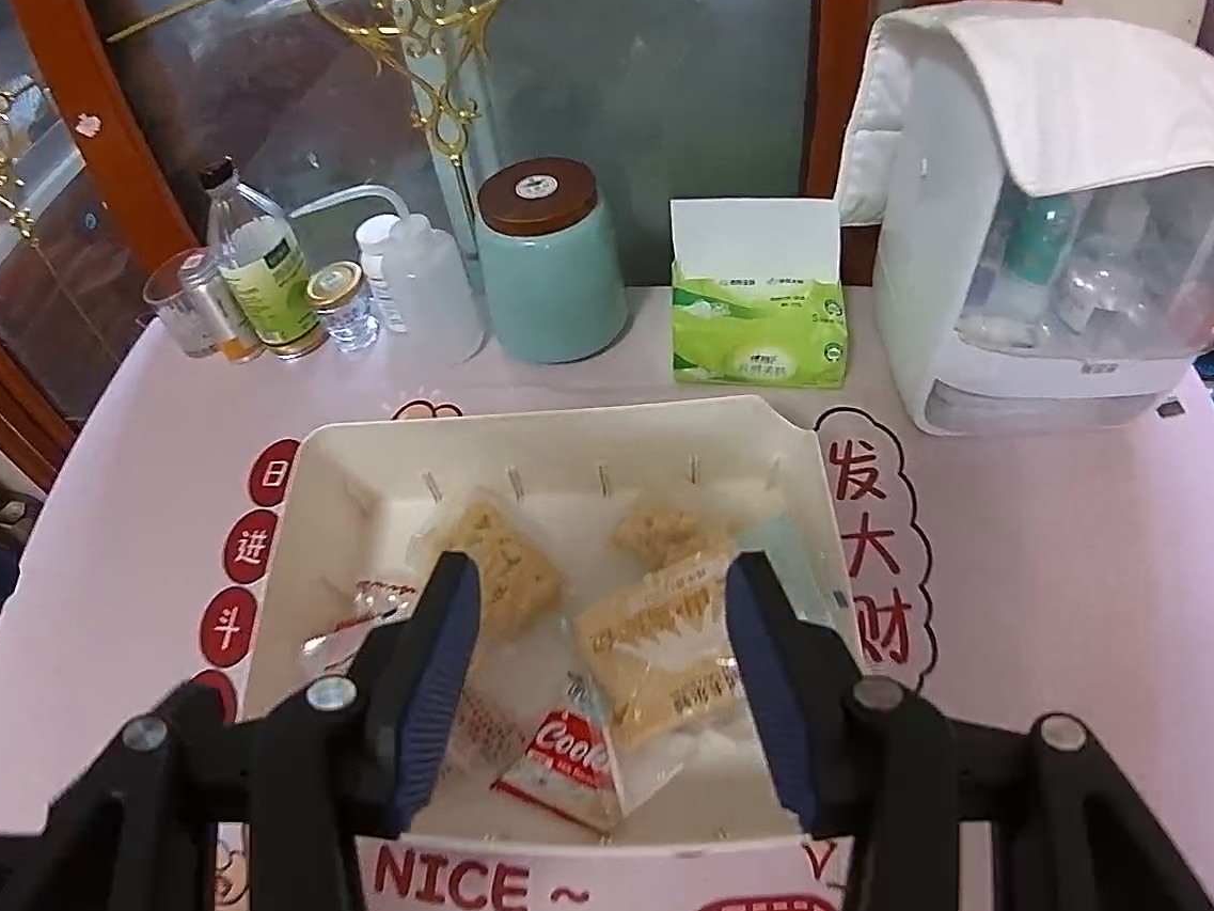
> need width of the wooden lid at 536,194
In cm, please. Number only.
8.3
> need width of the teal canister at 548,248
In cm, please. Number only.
9.7
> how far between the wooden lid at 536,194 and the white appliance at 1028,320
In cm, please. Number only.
33.8
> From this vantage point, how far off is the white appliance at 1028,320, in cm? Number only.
34.3
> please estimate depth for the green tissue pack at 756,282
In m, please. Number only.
0.450
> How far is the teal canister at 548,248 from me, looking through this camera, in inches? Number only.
17.0
